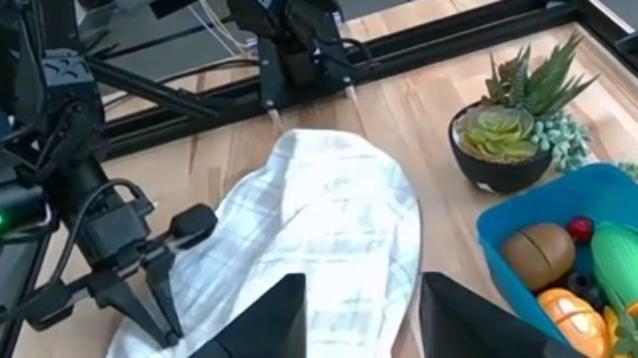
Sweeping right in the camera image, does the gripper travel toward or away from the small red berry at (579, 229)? toward
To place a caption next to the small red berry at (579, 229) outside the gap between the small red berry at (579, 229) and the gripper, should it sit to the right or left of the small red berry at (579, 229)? right
